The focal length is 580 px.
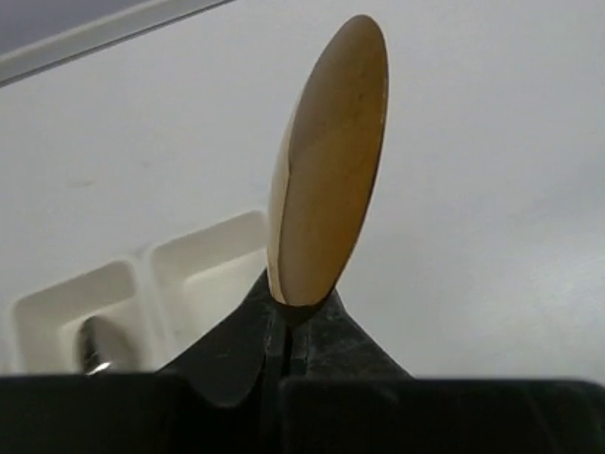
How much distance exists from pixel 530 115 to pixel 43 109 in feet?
1.419

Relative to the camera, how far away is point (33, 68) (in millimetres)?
561

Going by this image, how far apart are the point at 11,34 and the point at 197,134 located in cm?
21.9

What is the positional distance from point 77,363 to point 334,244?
1.241ft

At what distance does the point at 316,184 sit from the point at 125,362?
1.161 ft

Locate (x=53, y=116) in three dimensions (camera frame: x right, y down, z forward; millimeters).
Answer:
(-225, -100, 523)

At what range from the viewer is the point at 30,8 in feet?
1.736

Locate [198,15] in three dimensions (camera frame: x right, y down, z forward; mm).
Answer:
(-99, -203, 547)

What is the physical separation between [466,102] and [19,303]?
37.9 cm

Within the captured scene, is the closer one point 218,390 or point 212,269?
point 218,390

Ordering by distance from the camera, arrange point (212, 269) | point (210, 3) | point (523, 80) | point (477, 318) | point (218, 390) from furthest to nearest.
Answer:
1. point (210, 3)
2. point (523, 80)
3. point (212, 269)
4. point (477, 318)
5. point (218, 390)

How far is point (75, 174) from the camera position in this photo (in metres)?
0.500

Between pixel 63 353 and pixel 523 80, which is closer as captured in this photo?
pixel 63 353

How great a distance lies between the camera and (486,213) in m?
0.447

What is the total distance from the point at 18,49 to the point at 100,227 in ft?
0.742

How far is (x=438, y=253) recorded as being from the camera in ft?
1.447

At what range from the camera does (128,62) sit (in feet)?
1.757

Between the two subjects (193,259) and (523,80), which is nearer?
(193,259)

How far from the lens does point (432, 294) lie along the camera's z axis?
431mm

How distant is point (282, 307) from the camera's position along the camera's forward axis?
10.7 cm

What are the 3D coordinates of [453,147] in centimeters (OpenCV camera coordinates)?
(12.5, -6.6, 47.0)

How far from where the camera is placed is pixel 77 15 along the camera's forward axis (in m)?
0.557

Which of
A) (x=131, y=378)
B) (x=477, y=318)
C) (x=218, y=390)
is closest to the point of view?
(x=131, y=378)
